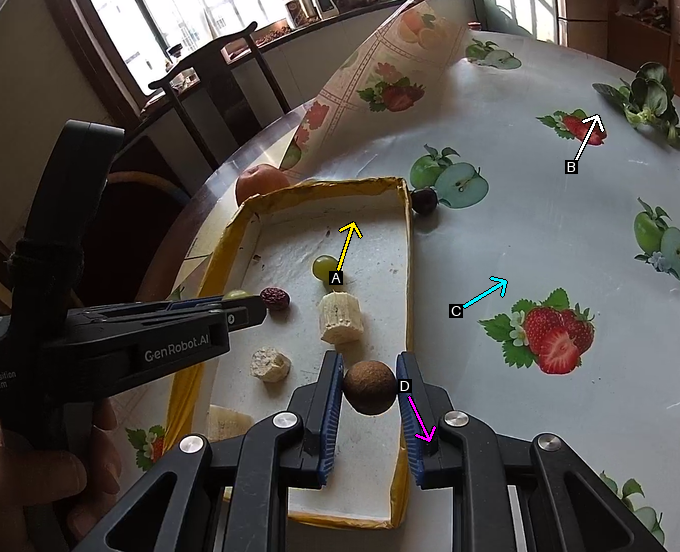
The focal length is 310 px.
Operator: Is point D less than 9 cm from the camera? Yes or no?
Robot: Yes
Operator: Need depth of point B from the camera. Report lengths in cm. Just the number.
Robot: 25.8
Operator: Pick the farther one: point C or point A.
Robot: point A
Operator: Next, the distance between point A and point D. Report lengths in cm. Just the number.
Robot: 27.5
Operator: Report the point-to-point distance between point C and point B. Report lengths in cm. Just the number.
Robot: 28.7
